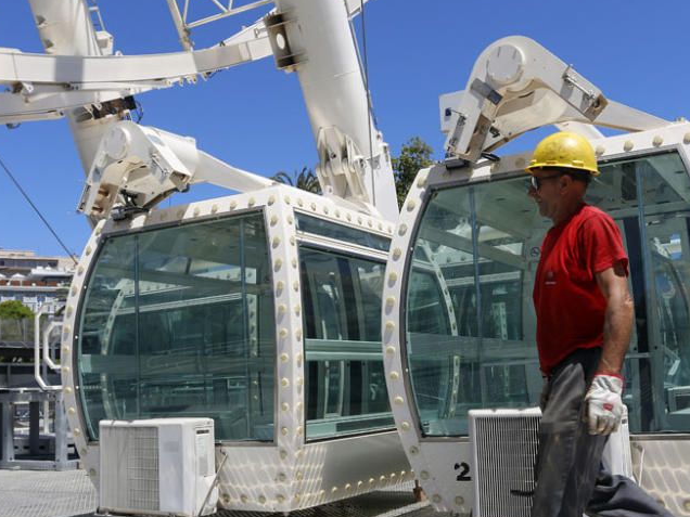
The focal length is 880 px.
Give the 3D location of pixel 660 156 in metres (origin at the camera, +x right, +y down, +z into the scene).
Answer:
(1.85, -0.60, 5.18)

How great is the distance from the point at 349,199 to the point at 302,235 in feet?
9.24

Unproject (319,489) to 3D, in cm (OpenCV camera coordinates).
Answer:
(-19, 168, 634)

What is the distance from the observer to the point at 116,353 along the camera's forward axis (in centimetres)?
693

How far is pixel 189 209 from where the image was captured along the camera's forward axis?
22.1 feet

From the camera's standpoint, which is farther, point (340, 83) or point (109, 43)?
point (109, 43)

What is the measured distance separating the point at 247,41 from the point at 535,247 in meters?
8.01

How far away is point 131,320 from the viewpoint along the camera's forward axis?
6.90 m

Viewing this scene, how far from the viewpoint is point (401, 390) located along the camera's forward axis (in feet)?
18.8

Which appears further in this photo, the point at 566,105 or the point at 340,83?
the point at 340,83

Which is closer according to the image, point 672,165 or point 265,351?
point 672,165

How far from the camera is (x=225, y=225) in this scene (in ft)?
21.6

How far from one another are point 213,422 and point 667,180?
11.4ft

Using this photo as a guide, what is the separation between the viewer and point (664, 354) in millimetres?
5014

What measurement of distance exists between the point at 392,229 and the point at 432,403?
2.66 meters

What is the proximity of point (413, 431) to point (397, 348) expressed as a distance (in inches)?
21.8

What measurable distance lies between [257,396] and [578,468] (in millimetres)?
3077

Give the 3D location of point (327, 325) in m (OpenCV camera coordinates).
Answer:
(-0.13, 0.51, 6.60)

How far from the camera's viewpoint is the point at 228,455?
20.6 ft

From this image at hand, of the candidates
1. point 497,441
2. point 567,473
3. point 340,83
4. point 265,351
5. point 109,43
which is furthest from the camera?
point 109,43

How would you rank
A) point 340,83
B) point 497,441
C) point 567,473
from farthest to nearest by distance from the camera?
point 340,83
point 497,441
point 567,473

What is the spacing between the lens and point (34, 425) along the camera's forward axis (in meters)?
14.2

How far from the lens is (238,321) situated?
639 centimetres
